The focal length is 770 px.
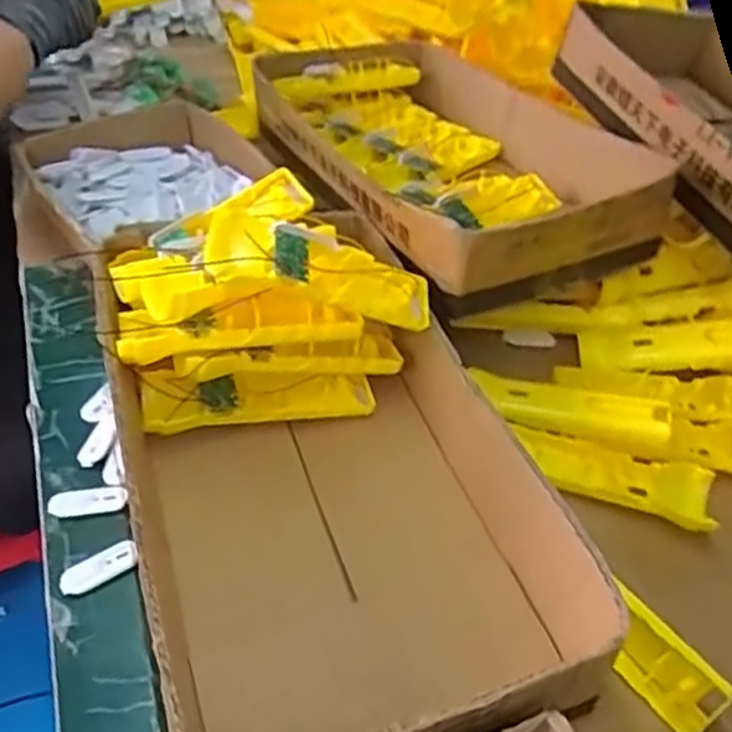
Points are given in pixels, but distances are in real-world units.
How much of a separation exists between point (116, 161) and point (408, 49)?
0.346 meters

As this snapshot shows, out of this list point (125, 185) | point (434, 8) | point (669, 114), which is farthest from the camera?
point (434, 8)

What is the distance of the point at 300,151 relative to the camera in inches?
28.49

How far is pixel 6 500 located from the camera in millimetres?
1057

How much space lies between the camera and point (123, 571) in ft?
1.585

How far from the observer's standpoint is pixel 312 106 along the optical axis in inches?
32.73

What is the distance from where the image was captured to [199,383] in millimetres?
536

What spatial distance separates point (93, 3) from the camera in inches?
32.30

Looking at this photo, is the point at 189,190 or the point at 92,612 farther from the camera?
the point at 189,190

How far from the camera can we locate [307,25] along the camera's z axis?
1085 millimetres

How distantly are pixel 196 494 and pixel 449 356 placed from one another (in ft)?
0.650

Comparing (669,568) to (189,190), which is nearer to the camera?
(669,568)

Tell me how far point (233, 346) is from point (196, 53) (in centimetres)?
70.5

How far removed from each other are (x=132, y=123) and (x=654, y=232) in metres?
0.515

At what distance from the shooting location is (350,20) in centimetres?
95.6

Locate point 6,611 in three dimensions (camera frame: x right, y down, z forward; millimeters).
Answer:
(-570, 389, 1229)

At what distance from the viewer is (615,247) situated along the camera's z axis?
2.029 feet

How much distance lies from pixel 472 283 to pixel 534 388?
0.313 feet

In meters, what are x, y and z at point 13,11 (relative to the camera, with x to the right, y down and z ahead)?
(-0.366, -0.367, 0.804)

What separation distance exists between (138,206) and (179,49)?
18.40 inches

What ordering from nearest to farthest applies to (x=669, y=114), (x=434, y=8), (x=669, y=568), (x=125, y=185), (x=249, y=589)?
(x=249, y=589), (x=669, y=568), (x=669, y=114), (x=125, y=185), (x=434, y=8)

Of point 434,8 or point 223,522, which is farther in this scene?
point 434,8

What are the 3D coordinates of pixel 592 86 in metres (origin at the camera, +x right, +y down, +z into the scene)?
(0.216, -0.267, 0.741)
